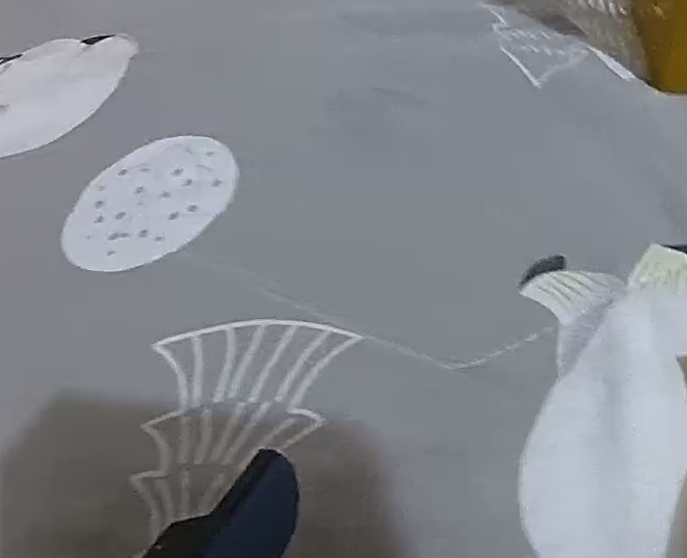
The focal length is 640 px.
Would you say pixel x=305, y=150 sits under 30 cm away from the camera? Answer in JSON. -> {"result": true}
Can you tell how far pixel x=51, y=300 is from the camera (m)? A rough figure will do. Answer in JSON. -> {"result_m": 0.18}
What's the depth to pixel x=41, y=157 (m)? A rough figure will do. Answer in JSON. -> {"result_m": 0.23}
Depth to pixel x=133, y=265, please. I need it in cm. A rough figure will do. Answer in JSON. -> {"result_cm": 18}
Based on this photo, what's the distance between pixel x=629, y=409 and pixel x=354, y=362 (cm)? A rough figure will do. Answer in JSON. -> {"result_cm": 6}
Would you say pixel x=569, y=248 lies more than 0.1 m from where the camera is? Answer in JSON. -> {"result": true}
